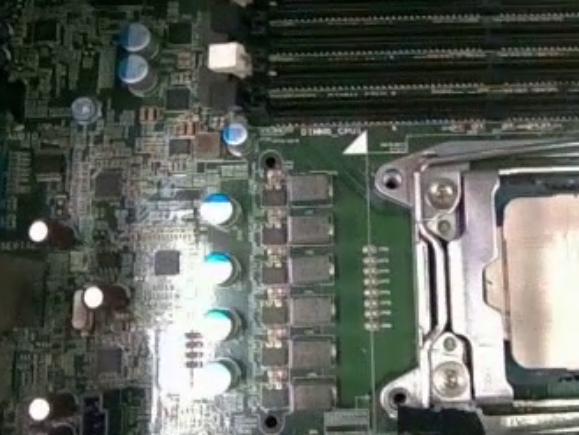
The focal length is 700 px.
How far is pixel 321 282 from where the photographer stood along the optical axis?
0.596 feet

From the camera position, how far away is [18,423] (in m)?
0.187

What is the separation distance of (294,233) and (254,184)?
1.9cm

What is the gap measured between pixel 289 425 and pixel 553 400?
0.217 ft

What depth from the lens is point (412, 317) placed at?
0.589 feet

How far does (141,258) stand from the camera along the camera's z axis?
0.191 m

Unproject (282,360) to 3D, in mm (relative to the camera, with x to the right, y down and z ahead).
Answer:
(-1, 36, 181)

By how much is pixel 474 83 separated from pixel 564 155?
3.1 centimetres

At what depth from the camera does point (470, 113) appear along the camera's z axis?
0.603 feet

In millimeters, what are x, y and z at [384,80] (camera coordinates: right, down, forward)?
(26, -37, 187)

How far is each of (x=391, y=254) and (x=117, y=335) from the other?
73 mm

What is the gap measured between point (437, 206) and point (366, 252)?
0.073 ft

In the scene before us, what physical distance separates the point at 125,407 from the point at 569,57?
0.149m

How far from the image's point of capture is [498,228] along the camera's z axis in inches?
6.86

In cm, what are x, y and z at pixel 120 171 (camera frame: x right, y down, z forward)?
(-4.4, -1.3, 19.5)

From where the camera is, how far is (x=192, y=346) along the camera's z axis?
0.609 feet

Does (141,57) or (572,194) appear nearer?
(572,194)

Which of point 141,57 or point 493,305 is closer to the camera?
point 493,305

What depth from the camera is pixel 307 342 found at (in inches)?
6.91

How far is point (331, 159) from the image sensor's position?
18.8 cm

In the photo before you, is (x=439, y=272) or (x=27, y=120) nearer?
(x=439, y=272)
